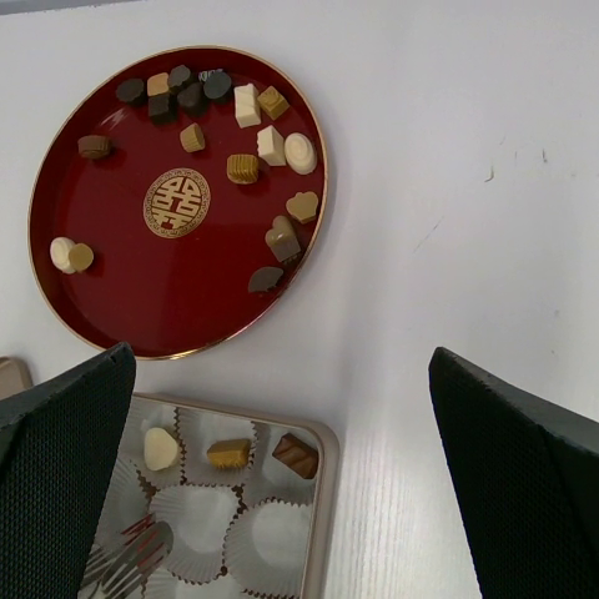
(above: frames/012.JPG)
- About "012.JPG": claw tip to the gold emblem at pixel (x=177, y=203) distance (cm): 35
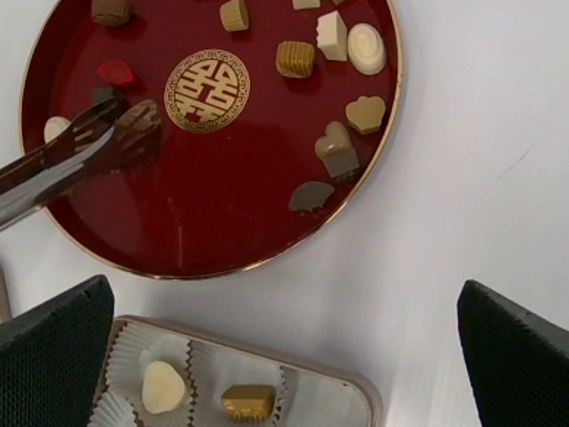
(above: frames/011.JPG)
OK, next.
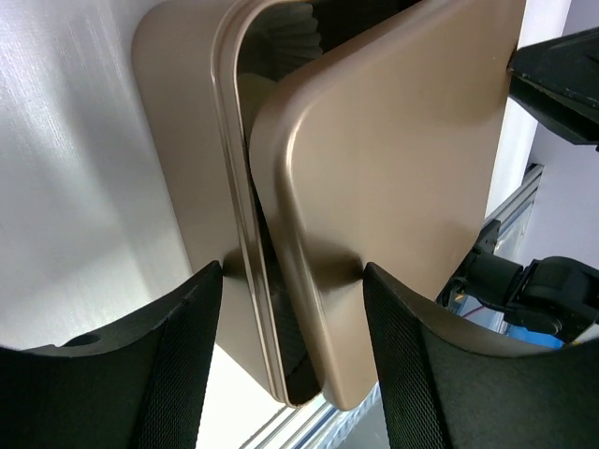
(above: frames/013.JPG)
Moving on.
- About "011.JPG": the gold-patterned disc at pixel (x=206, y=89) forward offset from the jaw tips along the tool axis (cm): 28
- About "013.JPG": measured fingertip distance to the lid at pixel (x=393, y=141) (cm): 6
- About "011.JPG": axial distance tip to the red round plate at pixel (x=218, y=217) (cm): 19
